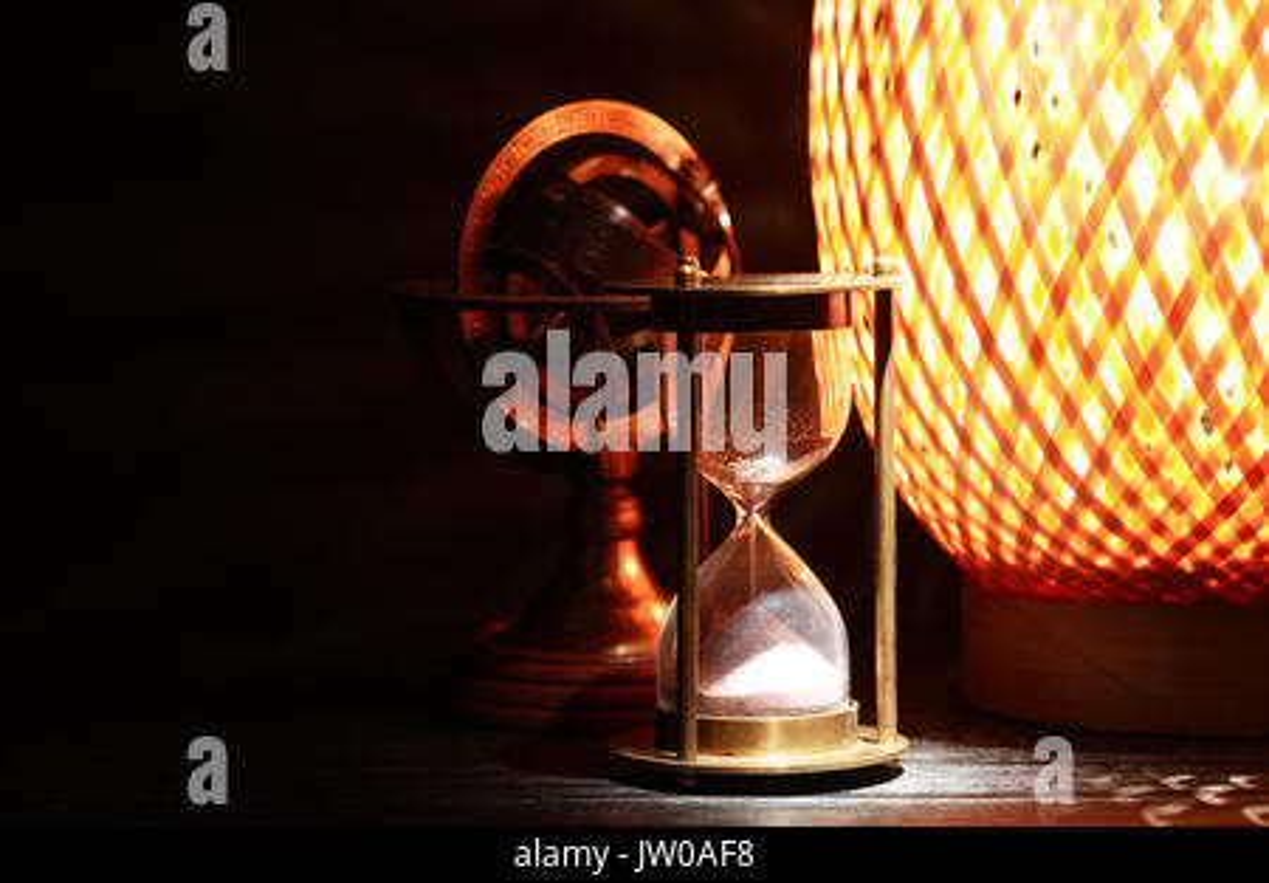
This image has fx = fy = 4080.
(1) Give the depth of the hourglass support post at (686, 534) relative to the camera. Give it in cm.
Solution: 124
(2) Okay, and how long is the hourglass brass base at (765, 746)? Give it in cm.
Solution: 9
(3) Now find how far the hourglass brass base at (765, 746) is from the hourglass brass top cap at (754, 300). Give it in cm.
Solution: 14
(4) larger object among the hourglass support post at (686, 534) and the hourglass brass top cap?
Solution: hourglass support post
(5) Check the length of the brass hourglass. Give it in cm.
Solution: 15
